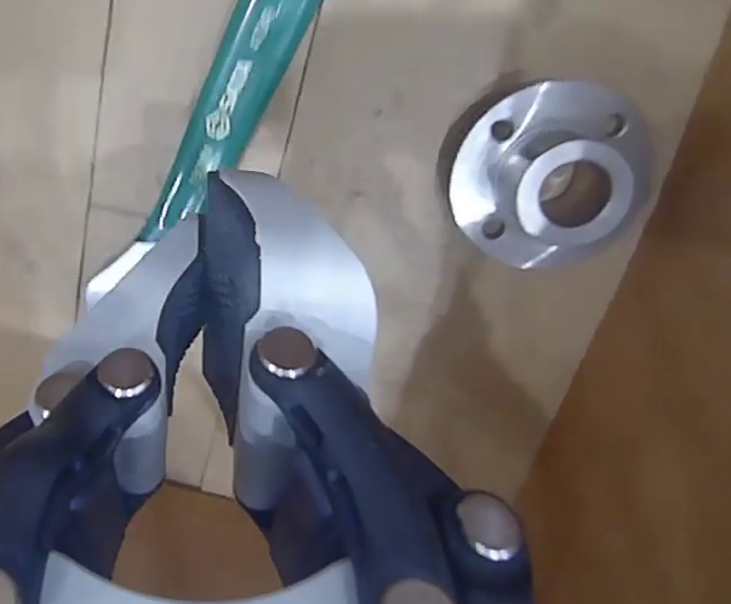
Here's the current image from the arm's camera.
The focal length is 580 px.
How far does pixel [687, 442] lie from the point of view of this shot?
~16.9 centimetres
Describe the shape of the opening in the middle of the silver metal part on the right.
The opening is round.
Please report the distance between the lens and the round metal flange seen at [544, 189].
~18.0 centimetres
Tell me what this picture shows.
A gripper with dark linkages and silver fingers is above a light wooden surface, with a green-handled object behind the fingers and a round metal flange to the right.
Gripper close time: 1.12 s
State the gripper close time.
1.12 s
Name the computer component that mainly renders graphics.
The GPU (graphics processing unit)
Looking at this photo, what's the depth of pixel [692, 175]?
~18.0 centimetres
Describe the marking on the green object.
It has worn, pale lettering running along its length.
